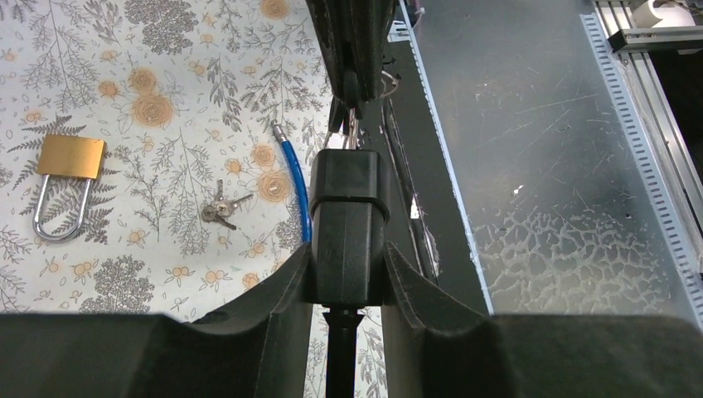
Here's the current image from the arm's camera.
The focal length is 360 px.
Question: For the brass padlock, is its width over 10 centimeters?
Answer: no

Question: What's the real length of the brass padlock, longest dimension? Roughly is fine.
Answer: 11 centimeters

